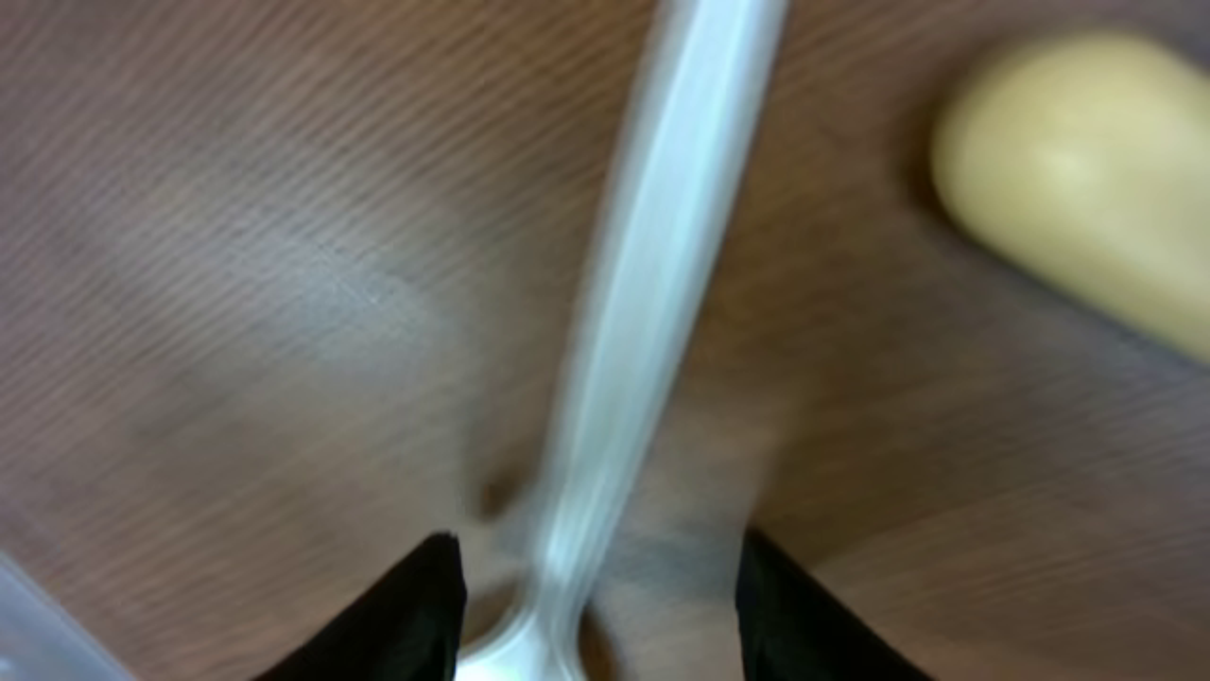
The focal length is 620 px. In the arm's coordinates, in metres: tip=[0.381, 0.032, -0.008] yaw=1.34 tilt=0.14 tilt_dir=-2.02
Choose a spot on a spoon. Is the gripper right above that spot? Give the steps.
Spoon: pixel (677, 167)
Going straight down, the gripper lands at: (602, 541)
Error right in the picture ≈ 0.009 m
Error up in the picture ≈ 0.060 m
Picture right, in the arm's axes = (cos(yaw), sin(yaw)) = (cos(1.34), sin(1.34)) = (0.229, 0.973)
Picture up, in the arm's axes = (-sin(yaw), cos(yaw)) = (-0.973, 0.229)
Move = error right × picture right + error up × picture up = 0.009 × (0.229, 0.973) + 0.060 × (-0.973, 0.229) = (-0.056, 0.022) m
Target = tip + move = (0.381, 0.032) + (-0.056, 0.022) = (0.325, 0.054) m
Distance to move = √((-0.056)² + 0.022²) = 0.060 m
Lined up (within 0.02 m)? 0.060 ≥ 0.02, so no
